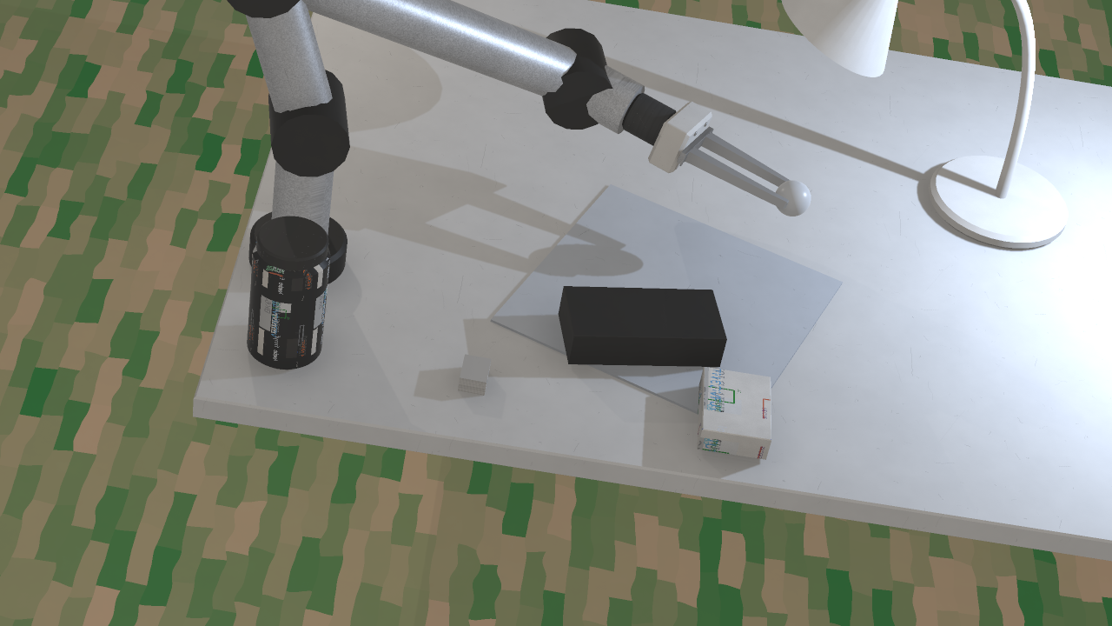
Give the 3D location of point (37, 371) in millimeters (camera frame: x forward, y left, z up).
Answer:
(2860, 705, -80)

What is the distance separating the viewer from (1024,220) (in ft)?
7.714

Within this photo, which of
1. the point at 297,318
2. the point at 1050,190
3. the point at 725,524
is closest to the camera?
the point at 297,318

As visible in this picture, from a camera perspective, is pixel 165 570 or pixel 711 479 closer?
pixel 711 479

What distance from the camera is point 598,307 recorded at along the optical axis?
209.2 cm

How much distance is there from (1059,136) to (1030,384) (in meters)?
0.476

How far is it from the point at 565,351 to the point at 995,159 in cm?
64.3

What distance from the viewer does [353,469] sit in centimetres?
280.5

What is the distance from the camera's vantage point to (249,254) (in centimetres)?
212.1

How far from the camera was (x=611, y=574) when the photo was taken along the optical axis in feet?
8.953

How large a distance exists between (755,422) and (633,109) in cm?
37.8

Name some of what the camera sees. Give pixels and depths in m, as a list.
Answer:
- box (641,327): 2.078 m

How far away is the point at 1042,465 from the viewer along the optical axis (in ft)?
6.795

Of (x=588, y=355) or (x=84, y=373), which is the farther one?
(x=84, y=373)

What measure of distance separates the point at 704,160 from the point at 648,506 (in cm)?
79.1

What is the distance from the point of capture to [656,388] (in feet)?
6.795

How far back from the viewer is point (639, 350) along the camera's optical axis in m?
2.079

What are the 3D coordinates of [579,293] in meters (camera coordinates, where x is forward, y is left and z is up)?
(2.104, -0.024, 0.020)
